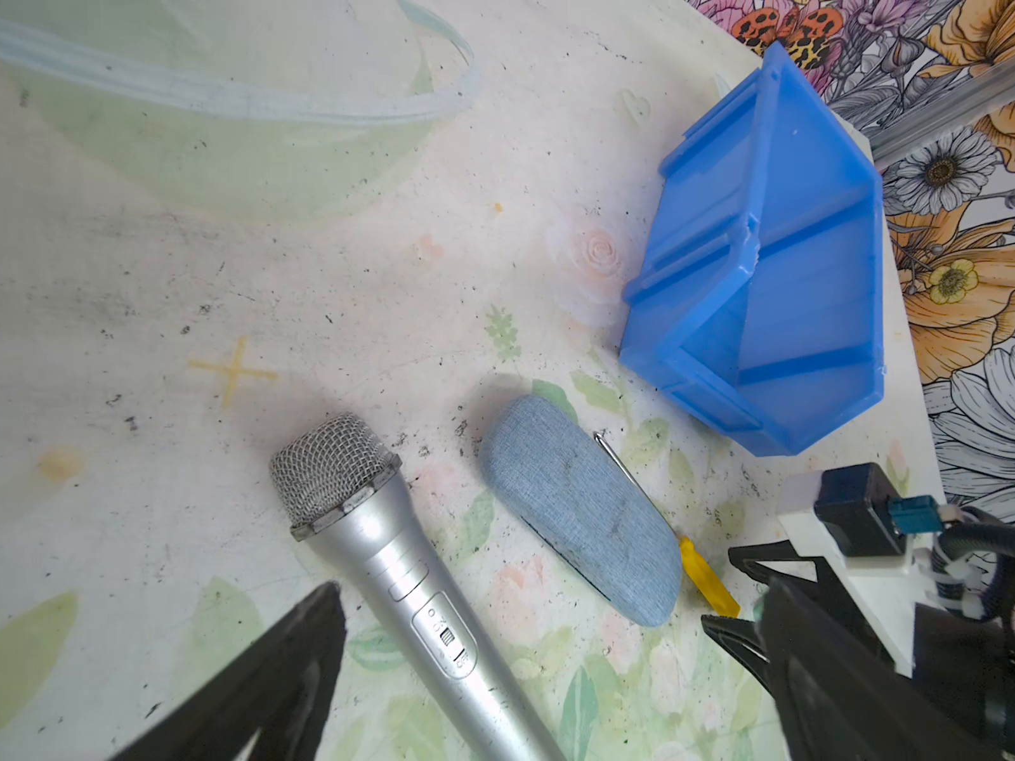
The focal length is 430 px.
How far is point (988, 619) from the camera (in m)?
0.21
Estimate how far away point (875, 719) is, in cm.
6.6
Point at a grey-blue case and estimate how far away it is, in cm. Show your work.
Position in the image: (556, 479)
Edge pixels: (554, 549), (624, 474)
Apparent span = √((624 - 554)² + (549 - 474)²) = 103 px
True span ≈ 6.0 cm
Distance from the camera = focal length · true span / apparent span = 430 · 6.0 / 103 = 25.0 cm
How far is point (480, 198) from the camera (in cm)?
29.1
